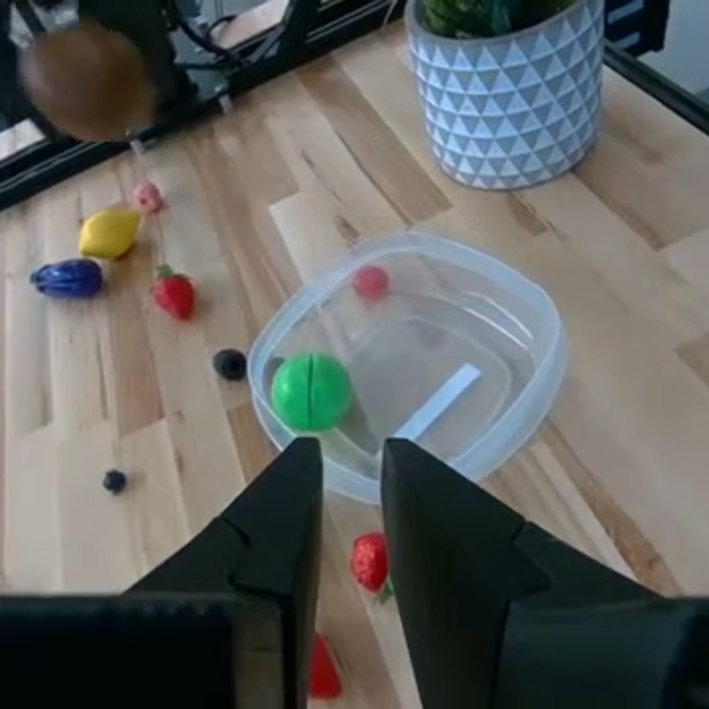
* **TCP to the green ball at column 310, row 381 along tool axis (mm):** 254
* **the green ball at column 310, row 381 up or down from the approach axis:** down
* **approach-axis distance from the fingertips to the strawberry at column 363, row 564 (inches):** 7.0
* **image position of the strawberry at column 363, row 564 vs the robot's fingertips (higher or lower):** lower
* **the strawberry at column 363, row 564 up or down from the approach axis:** down
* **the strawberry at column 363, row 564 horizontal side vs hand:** right
